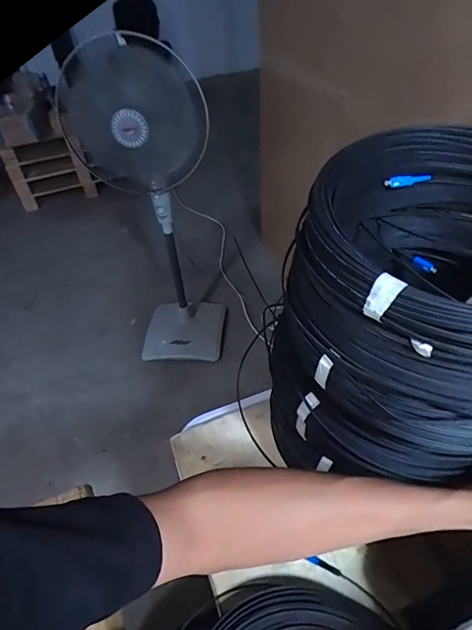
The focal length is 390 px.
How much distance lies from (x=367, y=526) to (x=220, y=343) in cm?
159.5

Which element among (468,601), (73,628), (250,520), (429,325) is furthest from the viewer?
(468,601)

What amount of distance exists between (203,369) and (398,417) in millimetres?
1525

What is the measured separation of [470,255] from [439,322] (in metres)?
0.280

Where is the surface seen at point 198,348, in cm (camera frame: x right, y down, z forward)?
(-18.1, 16.1, 187.3)

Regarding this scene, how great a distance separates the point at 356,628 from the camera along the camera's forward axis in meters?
0.434

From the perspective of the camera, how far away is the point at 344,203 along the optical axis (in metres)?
0.446

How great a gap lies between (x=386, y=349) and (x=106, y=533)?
0.241 meters

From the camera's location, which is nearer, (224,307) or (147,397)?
(147,397)

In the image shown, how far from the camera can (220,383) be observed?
1795 millimetres

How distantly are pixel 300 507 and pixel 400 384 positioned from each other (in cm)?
13.3

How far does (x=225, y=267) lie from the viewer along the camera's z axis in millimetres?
2625

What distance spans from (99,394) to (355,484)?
1.668m

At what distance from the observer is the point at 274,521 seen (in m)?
0.321

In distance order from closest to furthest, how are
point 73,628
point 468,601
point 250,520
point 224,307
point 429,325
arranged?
point 73,628
point 429,325
point 250,520
point 468,601
point 224,307

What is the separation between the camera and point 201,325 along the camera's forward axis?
1991mm

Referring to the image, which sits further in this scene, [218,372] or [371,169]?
[218,372]

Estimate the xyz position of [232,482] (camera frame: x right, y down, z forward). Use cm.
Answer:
(-0.3, 14.3, 33.3)

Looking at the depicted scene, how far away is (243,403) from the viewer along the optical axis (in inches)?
28.24

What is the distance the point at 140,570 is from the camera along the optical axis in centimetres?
26.0

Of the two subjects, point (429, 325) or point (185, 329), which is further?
point (185, 329)

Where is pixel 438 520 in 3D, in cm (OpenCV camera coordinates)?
(17.6, 17.9, 33.9)

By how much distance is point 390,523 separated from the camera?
33.5 cm
